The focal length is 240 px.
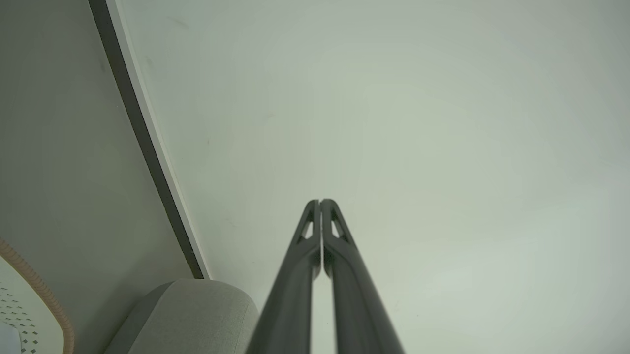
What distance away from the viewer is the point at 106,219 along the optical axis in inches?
22.12

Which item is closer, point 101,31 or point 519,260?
point 101,31

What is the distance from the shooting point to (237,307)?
63.7 centimetres

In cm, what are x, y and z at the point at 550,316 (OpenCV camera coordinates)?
(106.7, 59.3, 102.7)

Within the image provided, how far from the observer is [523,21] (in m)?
0.495

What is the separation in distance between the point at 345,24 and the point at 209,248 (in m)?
0.815

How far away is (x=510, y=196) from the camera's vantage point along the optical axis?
2.356 ft

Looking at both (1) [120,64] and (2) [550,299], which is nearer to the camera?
(1) [120,64]

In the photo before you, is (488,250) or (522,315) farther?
(522,315)

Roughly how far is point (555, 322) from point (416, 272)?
81.1 centimetres

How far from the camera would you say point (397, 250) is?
84.9 centimetres

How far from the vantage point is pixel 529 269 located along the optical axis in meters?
0.875

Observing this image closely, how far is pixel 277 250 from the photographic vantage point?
86.4 centimetres

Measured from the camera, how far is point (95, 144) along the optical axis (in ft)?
1.740

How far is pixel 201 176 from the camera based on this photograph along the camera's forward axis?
2.355 ft

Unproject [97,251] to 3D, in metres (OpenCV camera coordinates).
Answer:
(-0.505, 0.150, 0.535)

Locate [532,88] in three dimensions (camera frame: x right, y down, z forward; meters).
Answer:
(0.529, -0.239, 0.562)

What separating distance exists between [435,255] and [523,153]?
16.76 inches

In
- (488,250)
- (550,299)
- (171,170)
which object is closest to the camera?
(171,170)

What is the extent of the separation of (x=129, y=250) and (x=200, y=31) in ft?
1.923

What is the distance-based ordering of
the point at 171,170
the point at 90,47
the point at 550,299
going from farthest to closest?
1. the point at 550,299
2. the point at 171,170
3. the point at 90,47

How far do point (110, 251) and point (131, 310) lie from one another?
19.2 cm

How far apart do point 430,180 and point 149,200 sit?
840 millimetres
